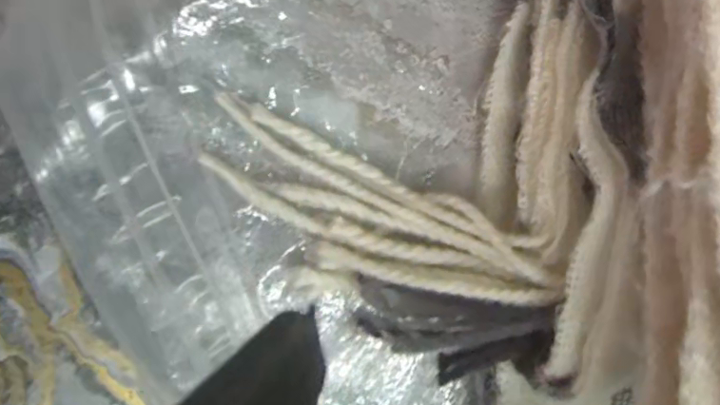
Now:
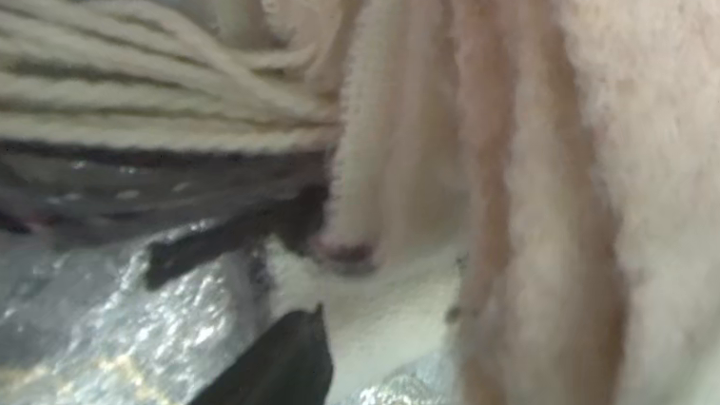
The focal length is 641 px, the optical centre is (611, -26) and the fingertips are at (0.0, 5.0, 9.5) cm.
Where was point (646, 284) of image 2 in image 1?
out of view
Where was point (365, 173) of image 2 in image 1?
[577, 330]
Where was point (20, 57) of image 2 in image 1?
[395, 229]
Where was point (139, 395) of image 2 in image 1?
out of view
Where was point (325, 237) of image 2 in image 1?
[547, 369]
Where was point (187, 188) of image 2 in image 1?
[463, 319]
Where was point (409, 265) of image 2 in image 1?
[593, 396]
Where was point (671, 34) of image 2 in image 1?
out of view
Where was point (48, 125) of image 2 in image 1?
[408, 276]
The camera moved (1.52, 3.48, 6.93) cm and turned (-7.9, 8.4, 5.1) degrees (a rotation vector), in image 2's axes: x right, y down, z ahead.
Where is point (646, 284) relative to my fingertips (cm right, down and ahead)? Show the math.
In image 1: out of view, so can't triangulate
Depth: about 9.6 cm
Right of the camera: about 0.5 cm
Down from the camera: about 4.4 cm
From the fingertips = (right, down, depth) - fingertips = (0.5, 4.4, 9.6) - (0.0, 5.0, 9.5) = (0.5, -0.6, 0.1) cm
If I closed now, would that point be between the fingertips? yes
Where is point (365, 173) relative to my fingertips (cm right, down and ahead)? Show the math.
In image 1: (577, 330)
Lens distortion: small
Corrected for the turn = (577, 330) rotated by (7.9, -8.4, -5.1) degrees = (513, 232)
Shift in x = 513 - 365 = 148 px
Pixels from centre = 513 - 611 = -98 px
Depth = (focal length * move right - pixels from centre * move ahead) / shift = (641 * 1.52 - (-98) * 6.93) / 148 = (974.32 - (-679.14)) / 148 = 1653.46 / 148 = 11.2 cm
Right of the camera: about -4.3 cm
Down from the camera: about 3.2 cm
From the fingertips = (right, down, depth) - fingertips = (-4.3, 3.2, 11.2) - (0.0, 5.0, 9.5) = (-4.3, -1.8, 1.7) cm
If I closed now, would that point be between the fingertips? no
